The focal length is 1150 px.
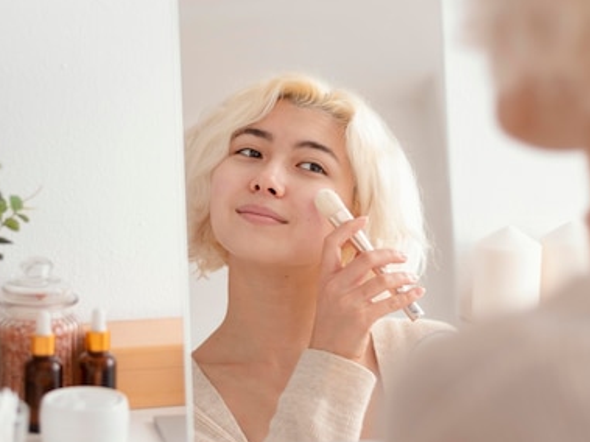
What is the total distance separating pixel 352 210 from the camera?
132 centimetres

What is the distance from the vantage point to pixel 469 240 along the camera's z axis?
156 cm

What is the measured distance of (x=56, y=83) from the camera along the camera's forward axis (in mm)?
1386

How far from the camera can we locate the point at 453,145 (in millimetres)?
1548

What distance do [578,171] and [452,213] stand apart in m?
0.31

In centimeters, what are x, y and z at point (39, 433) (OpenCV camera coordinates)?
(-28, 24, 128)

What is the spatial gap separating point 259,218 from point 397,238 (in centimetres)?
17

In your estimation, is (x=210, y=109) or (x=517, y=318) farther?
(x=210, y=109)

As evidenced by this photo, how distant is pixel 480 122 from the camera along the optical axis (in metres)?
1.56

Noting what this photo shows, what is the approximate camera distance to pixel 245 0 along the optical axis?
1.32 m

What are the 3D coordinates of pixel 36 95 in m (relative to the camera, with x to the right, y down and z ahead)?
(-0.31, -0.15, 1.38)

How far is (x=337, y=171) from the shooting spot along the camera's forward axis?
1311mm

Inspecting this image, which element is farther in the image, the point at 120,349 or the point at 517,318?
the point at 120,349

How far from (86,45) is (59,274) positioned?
0.92 feet

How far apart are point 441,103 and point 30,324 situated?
0.55 m

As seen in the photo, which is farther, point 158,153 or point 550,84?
point 158,153

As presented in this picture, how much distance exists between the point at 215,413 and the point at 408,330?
0.80 feet

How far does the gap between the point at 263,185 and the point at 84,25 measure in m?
0.31

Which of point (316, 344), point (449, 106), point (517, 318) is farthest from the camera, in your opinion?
point (449, 106)

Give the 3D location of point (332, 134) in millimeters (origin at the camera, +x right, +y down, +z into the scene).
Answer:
(43, -99, 1317)

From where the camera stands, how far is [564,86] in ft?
1.82

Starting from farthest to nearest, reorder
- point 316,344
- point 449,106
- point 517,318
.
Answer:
point 449,106, point 316,344, point 517,318

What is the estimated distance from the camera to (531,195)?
1.57 meters
